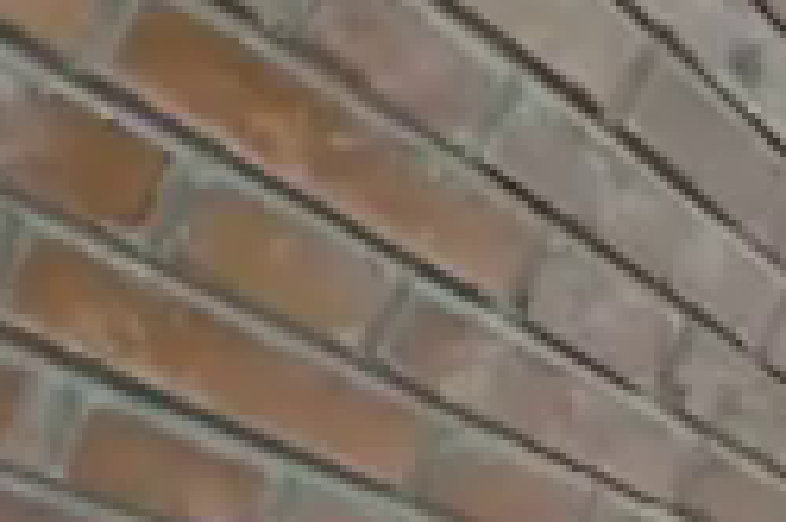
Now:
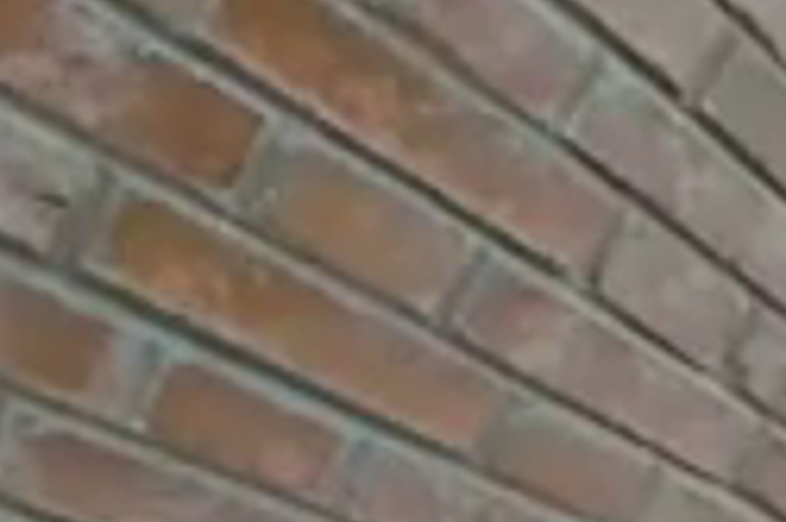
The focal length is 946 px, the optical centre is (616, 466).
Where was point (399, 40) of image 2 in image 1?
[309, 70]
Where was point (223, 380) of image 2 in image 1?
[143, 423]
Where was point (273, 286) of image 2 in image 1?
[190, 325]
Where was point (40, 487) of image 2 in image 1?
out of view
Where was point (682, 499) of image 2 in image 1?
out of view
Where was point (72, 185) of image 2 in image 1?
out of view
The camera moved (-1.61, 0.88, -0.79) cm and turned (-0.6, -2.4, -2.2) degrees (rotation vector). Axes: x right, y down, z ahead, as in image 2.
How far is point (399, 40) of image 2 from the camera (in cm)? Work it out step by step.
Match in image 1: (309, 70)
Lens distortion: too large to triangulate
Depth by eye ≈ 43.1 cm
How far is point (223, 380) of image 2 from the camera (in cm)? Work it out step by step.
Match in image 1: (143, 423)
Lens distortion: too large to triangulate
Depth by eye ≈ 45.9 cm
